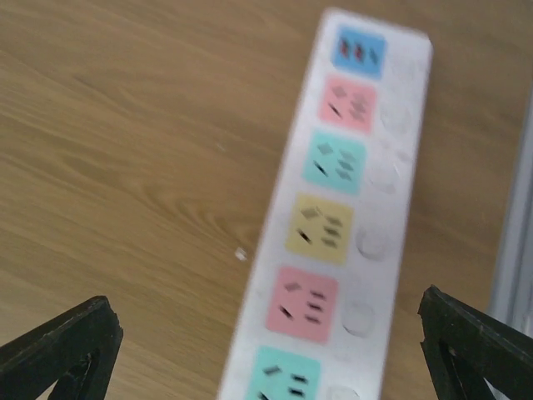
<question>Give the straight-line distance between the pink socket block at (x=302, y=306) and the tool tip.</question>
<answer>0.08 m.</answer>
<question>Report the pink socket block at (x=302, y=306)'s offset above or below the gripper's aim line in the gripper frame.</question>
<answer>Down by 0.05 m.</answer>
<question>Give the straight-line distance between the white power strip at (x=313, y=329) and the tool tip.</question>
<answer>0.09 m.</answer>
